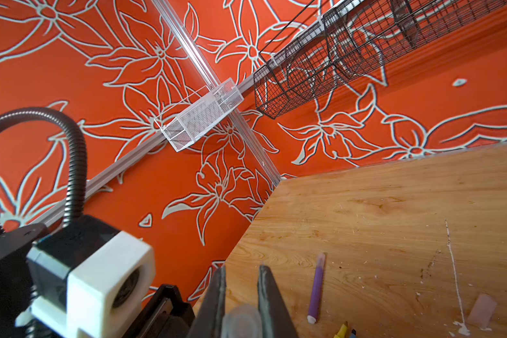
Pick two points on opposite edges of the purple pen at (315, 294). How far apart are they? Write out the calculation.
Real span ≈ 13.4 cm
Edges: (311, 323), (323, 253)
Span in pixels = √((323 − 311)² + (323 − 253)²) = 71 px
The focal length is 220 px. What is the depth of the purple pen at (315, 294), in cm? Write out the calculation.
Depth = focal length × real span ÷ span in pixels = 220 × 13.4 ÷ 71 = 41.5 cm
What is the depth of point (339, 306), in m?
0.380
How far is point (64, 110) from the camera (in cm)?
57.9
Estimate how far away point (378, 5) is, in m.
0.450
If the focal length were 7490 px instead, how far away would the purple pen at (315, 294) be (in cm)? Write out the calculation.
Depth = focal length × real span ÷ span in pixels = 7490 × 13.4 ÷ 71 = 1413.6 cm
